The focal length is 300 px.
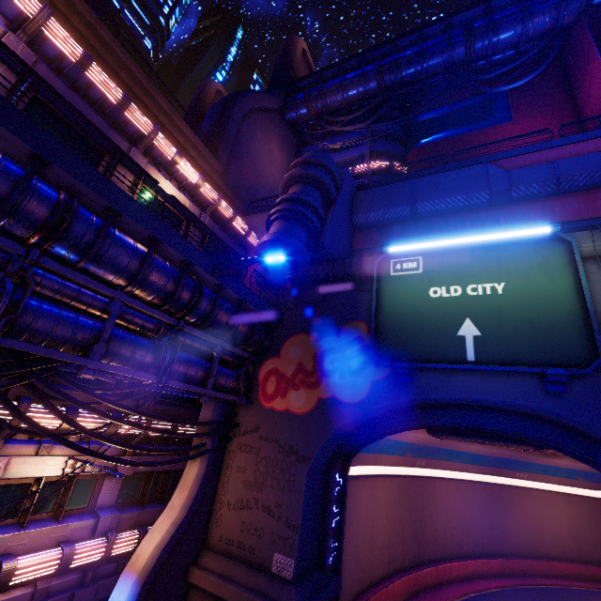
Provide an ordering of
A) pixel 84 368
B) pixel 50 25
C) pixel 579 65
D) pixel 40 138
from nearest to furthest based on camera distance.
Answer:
pixel 40 138, pixel 84 368, pixel 50 25, pixel 579 65

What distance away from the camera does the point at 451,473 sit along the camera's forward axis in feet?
99.9

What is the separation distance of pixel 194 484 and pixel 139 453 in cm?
358

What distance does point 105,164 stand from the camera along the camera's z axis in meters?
14.2

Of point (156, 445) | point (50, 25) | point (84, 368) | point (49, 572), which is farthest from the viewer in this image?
point (156, 445)

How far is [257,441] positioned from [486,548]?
30.9m

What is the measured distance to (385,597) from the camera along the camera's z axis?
1972 centimetres

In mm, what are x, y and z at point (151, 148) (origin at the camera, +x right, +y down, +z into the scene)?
(-7786, -7933, 15719)

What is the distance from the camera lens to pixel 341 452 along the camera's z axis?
15141 mm

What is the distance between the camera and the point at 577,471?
34.2m

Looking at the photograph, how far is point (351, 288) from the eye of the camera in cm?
1584

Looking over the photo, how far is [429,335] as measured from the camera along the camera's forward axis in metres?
12.5

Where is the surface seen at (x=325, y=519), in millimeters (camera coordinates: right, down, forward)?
(1177, 10375, 14219)

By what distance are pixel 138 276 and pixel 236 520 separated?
11.5m

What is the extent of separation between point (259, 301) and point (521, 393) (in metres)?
11.5

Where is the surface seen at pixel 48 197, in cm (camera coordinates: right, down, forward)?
(-642, -262, 766)

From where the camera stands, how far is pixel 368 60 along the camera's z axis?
31.8 metres

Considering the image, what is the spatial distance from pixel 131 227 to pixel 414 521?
30.0 meters

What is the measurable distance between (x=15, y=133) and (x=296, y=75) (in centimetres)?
4188

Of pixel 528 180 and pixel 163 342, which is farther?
pixel 528 180

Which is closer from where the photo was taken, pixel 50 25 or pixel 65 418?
pixel 65 418

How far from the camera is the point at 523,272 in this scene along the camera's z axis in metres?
12.0

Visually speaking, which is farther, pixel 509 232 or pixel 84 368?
pixel 509 232
